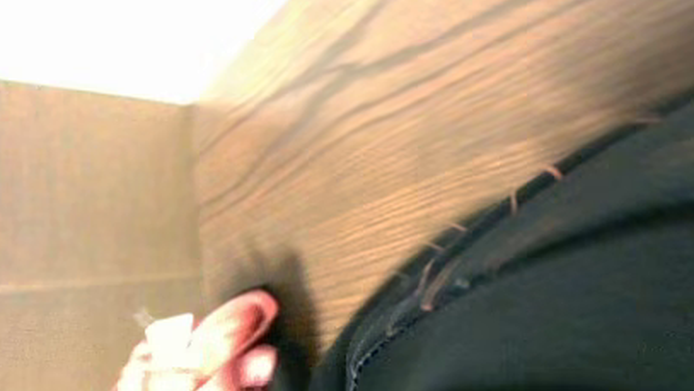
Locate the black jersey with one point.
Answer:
(691,272)

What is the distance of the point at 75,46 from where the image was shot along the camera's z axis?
0.577 meters

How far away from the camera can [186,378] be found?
43.6 centimetres

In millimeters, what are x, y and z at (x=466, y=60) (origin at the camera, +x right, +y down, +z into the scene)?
(70, -79, 324)

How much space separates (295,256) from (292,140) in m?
0.100

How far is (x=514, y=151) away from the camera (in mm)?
291

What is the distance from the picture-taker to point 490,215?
302mm

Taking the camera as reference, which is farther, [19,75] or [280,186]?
[19,75]

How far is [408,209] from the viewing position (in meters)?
0.363

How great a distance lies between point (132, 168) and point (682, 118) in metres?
0.595

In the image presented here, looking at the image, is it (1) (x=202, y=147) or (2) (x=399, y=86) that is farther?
(1) (x=202, y=147)

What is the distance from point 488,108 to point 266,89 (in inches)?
11.13

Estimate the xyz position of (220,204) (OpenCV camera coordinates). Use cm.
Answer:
(-13.4, 1.1, 62.7)

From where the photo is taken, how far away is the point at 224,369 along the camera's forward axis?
41.0 cm

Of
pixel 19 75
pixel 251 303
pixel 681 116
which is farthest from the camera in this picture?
pixel 19 75

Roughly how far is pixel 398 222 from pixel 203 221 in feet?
1.180

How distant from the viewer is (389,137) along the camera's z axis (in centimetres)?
38.1

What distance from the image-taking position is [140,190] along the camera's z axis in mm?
670
